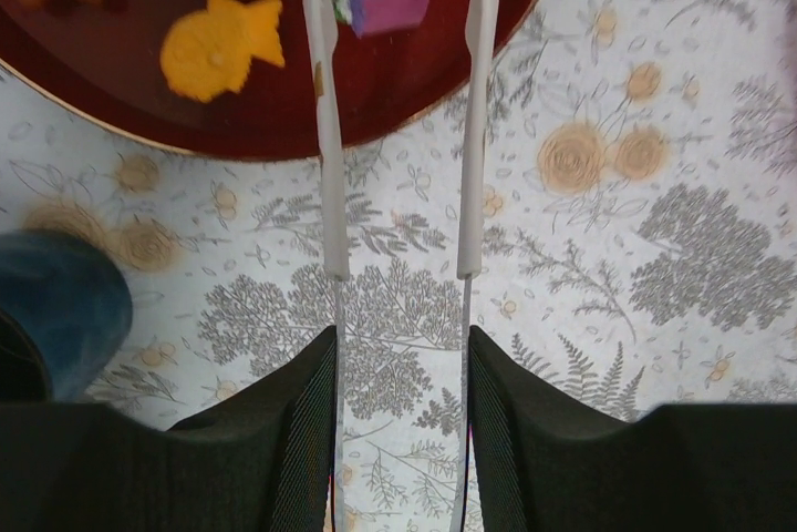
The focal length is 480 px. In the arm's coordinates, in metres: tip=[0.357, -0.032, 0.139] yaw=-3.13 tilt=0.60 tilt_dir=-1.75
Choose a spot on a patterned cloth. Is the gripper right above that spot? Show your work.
Patterned cloth: at (666, 293)
Going straight down, the gripper lands at: (380, 241)
Gap right in the picture ≈ 0.182 m
Gap up in the picture ≈ -0.038 m
Picture right, in the arm's axes = (cos(yaw), sin(yaw)) = (cos(-3.13), sin(-3.13)) = (-1.000, -0.012)
Picture up, in the arm's axes = (-sin(yaw), cos(yaw)) = (0.012, -1.000)
Move = gap right * picture right + gap up * picture up = 0.182 * (-1.000, -0.012) + (-0.038) * (0.012, -1.000) = (-0.182, 0.036) m
Target = tip + move = (0.357, -0.032) + (-0.182, 0.036) = (0.175, 0.004) m
Distance to move = sqrt((-0.182)^2 + 0.036^2) = 0.186 m
Lined up (within 0.02 m)? 0.186 >= 0.02, so no
